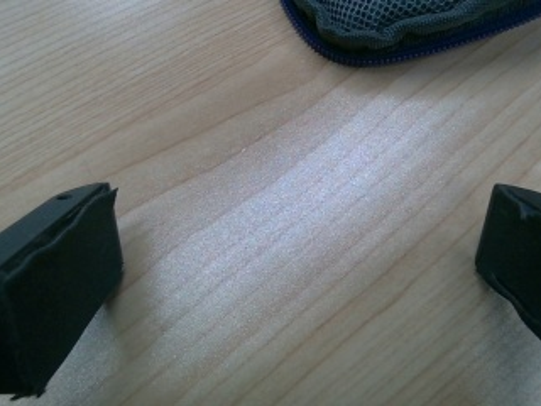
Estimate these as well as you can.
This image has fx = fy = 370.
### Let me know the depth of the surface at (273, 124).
Around 113 mm.

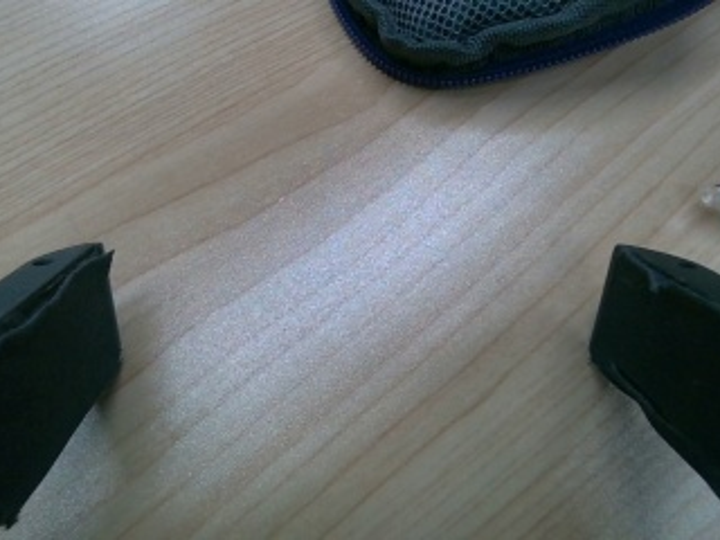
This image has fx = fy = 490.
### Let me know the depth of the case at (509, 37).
Around 110 mm.

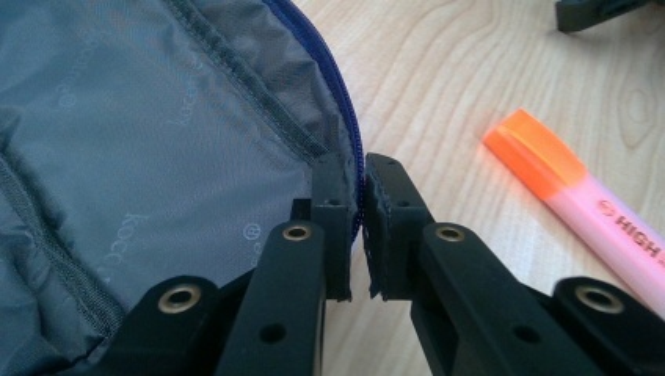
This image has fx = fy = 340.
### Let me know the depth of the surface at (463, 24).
Around 199 mm.

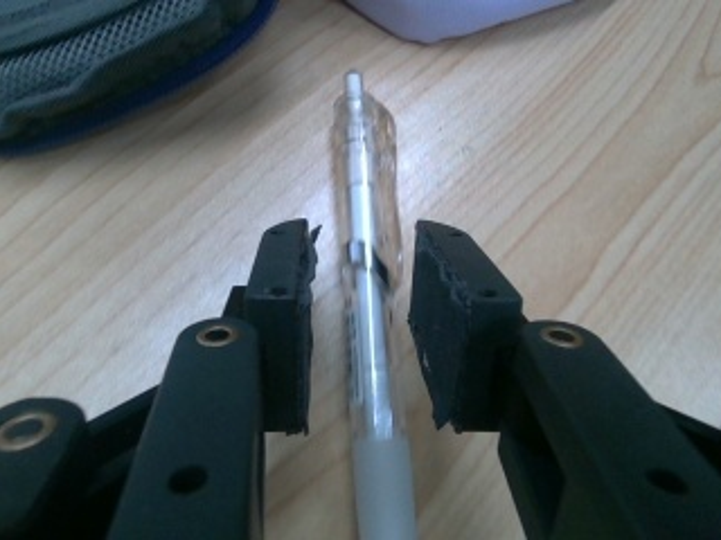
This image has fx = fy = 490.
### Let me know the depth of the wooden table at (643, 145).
Around 146 mm.

